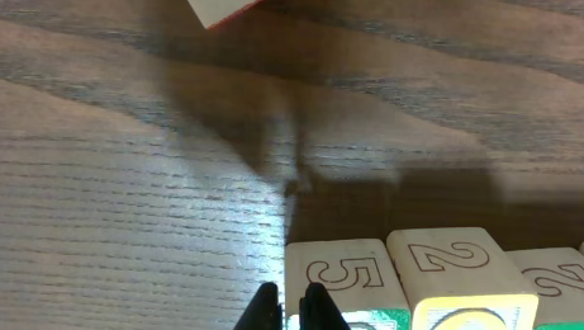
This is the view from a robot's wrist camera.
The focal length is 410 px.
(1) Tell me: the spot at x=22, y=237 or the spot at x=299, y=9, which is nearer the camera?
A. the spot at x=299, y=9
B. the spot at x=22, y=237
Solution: A
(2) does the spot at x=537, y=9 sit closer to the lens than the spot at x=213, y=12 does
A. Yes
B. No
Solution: B
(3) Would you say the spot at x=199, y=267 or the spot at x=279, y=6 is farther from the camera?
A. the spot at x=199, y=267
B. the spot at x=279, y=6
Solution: A
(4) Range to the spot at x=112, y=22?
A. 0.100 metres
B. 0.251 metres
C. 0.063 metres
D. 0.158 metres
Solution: A
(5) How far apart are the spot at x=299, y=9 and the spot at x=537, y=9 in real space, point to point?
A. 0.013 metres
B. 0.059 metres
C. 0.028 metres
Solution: B
